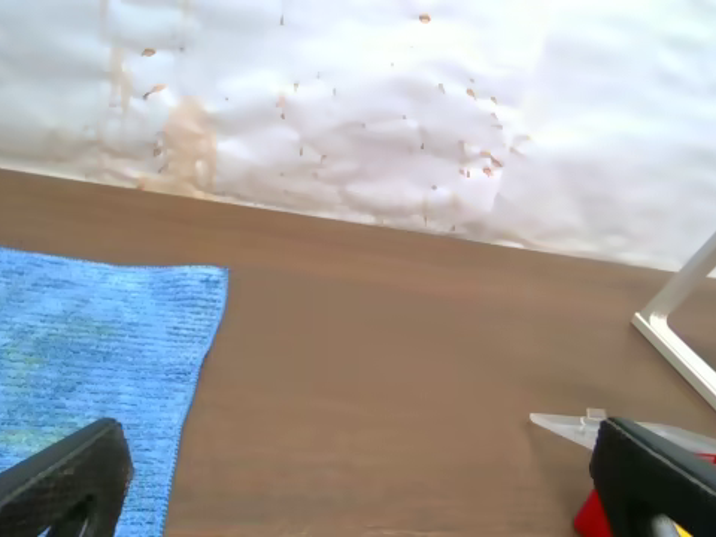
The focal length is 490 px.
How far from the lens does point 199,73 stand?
1.748 feet

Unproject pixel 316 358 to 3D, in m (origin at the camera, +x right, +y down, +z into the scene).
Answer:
(-0.032, 0.071, 0.380)

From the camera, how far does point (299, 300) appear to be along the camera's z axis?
444mm

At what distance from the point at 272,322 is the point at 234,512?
0.570 ft

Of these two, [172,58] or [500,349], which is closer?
[500,349]

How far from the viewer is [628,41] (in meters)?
0.567

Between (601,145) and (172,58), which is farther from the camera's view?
(601,145)

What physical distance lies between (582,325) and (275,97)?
42.2 centimetres

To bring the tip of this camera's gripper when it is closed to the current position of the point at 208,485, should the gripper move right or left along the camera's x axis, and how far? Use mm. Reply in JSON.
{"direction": "left", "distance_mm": 82}

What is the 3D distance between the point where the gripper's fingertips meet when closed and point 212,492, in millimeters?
205

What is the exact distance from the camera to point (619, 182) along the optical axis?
0.646m

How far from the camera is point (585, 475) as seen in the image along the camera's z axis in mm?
334

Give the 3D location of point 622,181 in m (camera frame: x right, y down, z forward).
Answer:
(0.351, -0.116, 0.645)

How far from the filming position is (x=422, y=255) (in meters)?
0.581

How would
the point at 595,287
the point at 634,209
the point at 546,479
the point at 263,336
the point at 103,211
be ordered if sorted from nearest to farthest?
the point at 546,479
the point at 263,336
the point at 103,211
the point at 595,287
the point at 634,209

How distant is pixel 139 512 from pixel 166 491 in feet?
0.055

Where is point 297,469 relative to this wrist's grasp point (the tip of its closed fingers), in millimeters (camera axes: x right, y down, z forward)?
(-35, 85, 193)

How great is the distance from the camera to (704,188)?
0.663 meters

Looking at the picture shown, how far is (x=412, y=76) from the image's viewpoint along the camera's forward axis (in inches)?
21.98

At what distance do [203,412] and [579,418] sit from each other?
28.3 cm

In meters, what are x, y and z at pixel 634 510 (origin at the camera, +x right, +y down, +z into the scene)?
(0.045, 0.039, 0.078)

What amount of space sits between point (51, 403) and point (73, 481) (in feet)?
0.827

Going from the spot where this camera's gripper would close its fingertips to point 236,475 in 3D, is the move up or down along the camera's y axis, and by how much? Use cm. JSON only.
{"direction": "down", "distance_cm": 8.3}

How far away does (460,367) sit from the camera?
1.341 ft

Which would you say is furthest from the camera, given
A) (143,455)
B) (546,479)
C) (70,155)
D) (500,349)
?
(70,155)

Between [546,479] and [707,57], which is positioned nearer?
[546,479]

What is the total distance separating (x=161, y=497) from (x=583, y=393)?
0.338m
